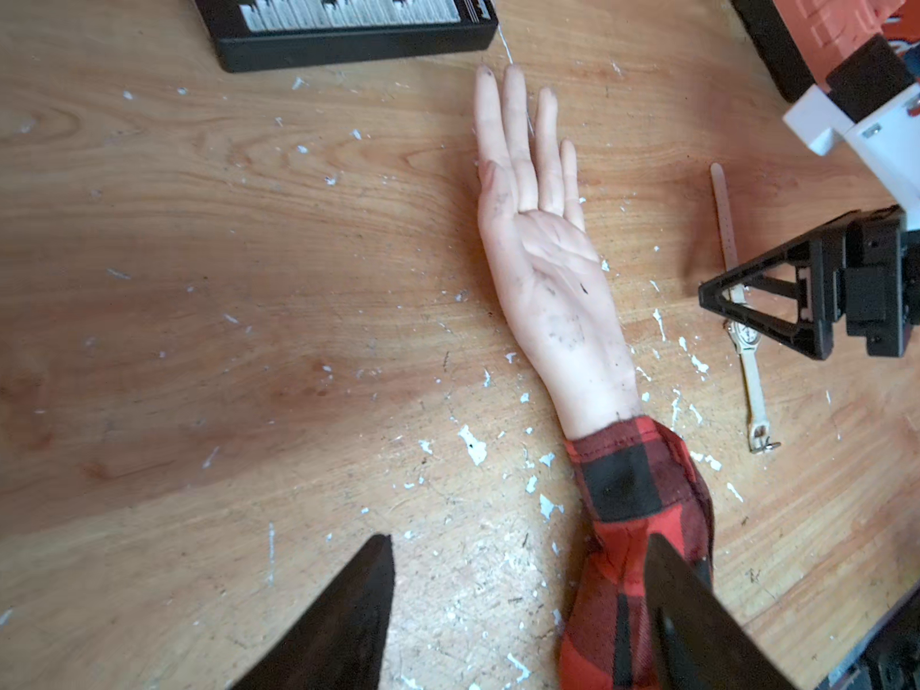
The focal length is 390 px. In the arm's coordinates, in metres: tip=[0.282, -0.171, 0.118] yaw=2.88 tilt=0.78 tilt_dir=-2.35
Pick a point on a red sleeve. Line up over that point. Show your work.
Red sleeve: pixel (641, 485)
Going straight down, the gripper lands at: (421, 484)
Gap right in the image ≈ 0.093 m
Gap up in the image ≈ 0.000 m
Image right, in the arm's axes = (cos(yaw), sin(yaw)) = (cos(2.88), sin(2.88)) = (-0.966, 0.259)
Image up, in the arm's axes = (-sin(yaw), cos(yaw)) = (-0.259, -0.966)
Move = gap right * image right + gap up * image up = 0.093 * (-0.966, 0.259) + 0.000 * (-0.259, -0.966) = (-0.090, 0.024) m
New position = tip + move = (0.282, -0.171) + (-0.090, 0.024) = (0.192, -0.147) m
Length of the move = sqrt((-0.090)^2 + 0.024^2) = 0.093 m
Already lined up (within 0.02 m)? 0.093 >= 0.02, so no
